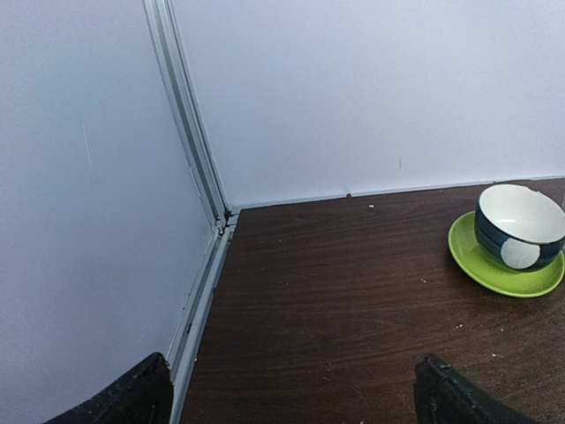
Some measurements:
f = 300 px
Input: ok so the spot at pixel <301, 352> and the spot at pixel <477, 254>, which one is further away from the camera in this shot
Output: The spot at pixel <477, 254>.
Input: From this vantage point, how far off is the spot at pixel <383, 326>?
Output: 25.8 cm.
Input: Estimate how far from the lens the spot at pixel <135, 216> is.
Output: 28.2 cm.
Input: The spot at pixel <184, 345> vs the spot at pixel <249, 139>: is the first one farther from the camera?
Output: No.
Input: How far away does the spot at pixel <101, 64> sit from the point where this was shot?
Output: 22.8 cm.
